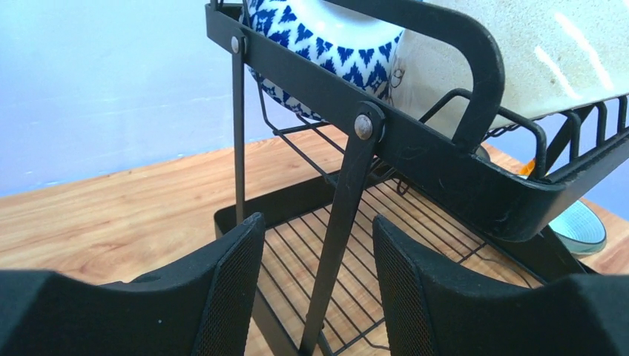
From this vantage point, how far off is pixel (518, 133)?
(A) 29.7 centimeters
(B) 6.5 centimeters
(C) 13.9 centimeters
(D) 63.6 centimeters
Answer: D
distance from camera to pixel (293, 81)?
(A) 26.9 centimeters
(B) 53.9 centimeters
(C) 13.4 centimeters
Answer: C
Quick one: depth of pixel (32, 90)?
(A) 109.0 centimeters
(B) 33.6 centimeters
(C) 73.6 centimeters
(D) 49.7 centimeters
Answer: B
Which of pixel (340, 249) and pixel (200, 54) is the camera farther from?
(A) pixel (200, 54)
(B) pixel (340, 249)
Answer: A
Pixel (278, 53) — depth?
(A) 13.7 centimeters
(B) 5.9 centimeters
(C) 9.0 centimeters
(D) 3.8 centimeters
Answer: A
